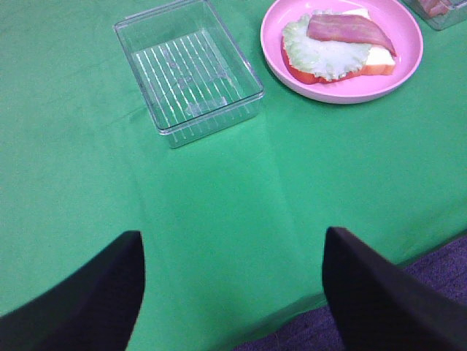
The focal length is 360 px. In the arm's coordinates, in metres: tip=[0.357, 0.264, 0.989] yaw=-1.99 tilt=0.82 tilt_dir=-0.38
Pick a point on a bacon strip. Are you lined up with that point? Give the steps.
Bacon strip: at (349, 28)
Where the gripper would land if lowered straight down: (233, 309)
Error right in the picture ≈ 0.150 m
Error up in the picture ≈ 0.345 m
Picture right, in the arm's axes = (cos(yaw), sin(yaw)) = (cos(-1.99), sin(-1.99)) = (-0.407, -0.913)
Picture up, in the arm's axes = (-sin(yaw), cos(yaw)) = (0.913, -0.407)
Move = error right * picture right + error up * picture up = 0.150 * (-0.407, -0.913) + 0.345 * (0.913, -0.407) = (0.254, -0.277) m
New position = tip + move = (0.357, 0.264) + (0.254, -0.277) = (0.611, -0.013) m
Distance to move = sqrt(0.254^2 + (-0.277)^2) = 0.376 m
Lined up (within 0.02 m)? 0.376 >= 0.02, so no
